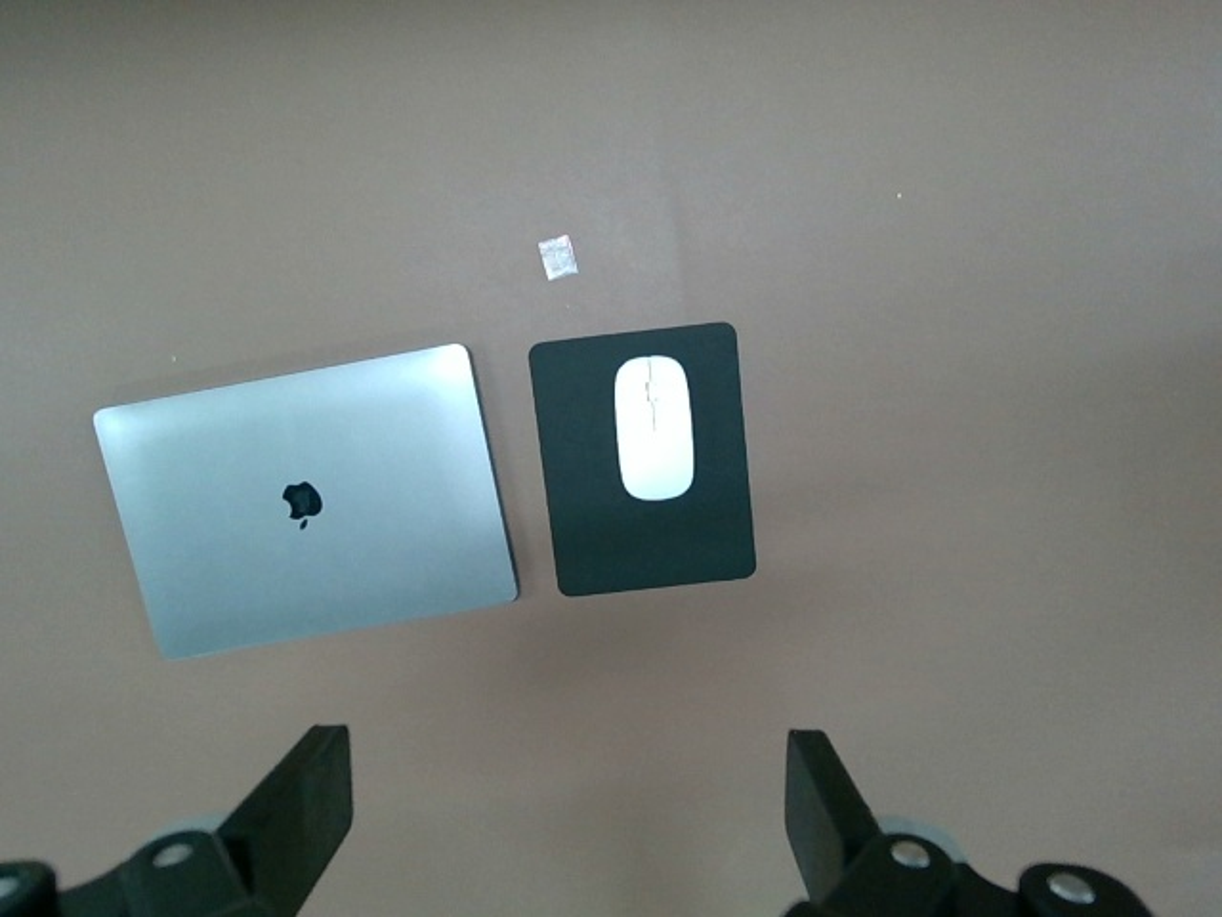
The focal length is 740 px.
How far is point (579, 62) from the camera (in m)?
0.547
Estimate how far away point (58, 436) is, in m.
0.591
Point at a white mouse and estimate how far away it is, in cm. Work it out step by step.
Location: (652, 383)
Edges: (649, 355), (658, 498)
Apparent size = √((658 - 649)² + (498 - 355)²) = 143 px
Real size ≈ 11.4 cm
Distance = focal length × real size / apparent size = 740 × 11.4 / 143 = 59.0 cm
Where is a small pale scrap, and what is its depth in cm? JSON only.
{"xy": [558, 256], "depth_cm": 56.9}
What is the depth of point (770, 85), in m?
0.549
